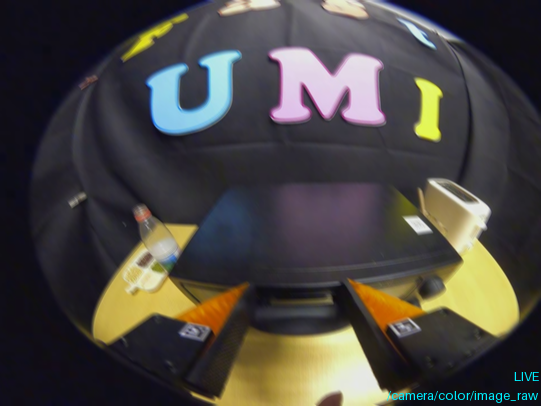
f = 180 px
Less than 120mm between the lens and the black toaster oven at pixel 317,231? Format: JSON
{"estimate": false}
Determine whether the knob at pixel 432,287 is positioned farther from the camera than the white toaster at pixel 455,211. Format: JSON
{"estimate": false}
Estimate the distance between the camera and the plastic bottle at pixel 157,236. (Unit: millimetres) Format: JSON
{"estimate_mm": 272}
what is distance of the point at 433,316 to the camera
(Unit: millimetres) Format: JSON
{"estimate_mm": 46}
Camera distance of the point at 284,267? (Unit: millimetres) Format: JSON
{"estimate_mm": 160}
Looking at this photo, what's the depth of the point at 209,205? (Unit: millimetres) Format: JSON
{"estimate_mm": 621}
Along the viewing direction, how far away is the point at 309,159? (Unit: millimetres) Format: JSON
{"estimate_mm": 540}
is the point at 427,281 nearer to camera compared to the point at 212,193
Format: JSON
{"estimate": true}
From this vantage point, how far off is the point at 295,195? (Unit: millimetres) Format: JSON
{"estimate_mm": 288}
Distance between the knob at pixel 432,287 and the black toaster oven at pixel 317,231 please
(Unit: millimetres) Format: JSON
{"estimate_mm": 164}
